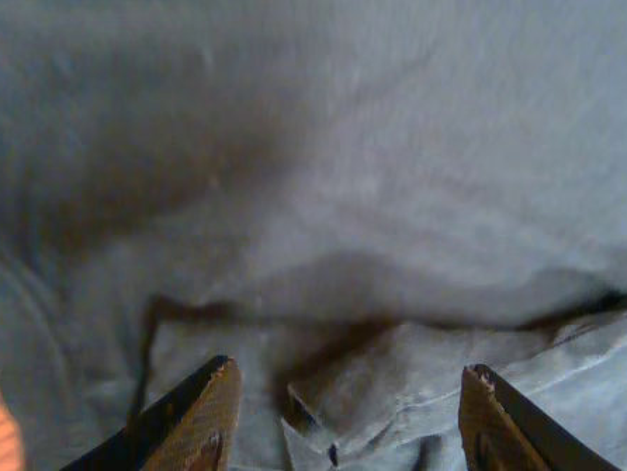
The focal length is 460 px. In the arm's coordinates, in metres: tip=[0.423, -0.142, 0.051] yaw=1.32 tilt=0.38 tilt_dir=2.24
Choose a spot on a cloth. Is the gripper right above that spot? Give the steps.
Cloth: at (340, 148)
Where the gripper would land: (308, 291)
Gap right in the image ≈ 0.011 m
Gap up in the image ≈ 0.047 m
Image right, in the arm's axes = (cos(yaw), sin(yaw)) = (cos(1.32), sin(1.32)) = (0.248, 0.969)
Image up, in the arm's axes = (-sin(yaw), cos(yaw)) = (-0.969, 0.248)
Move = gap right × image right + gap up × image up = 0.011 × (0.248, 0.969) + 0.047 × (-0.969, 0.248) = (-0.043, 0.022) m
New position = tip + move = (0.423, -0.142) + (-0.043, 0.022) = (0.380, -0.120) m
Distance to move = √((-0.043)² + 0.022²) = 0.048 m
Lined up (within 0.02 m)? 0.048 ≥ 0.02, so no
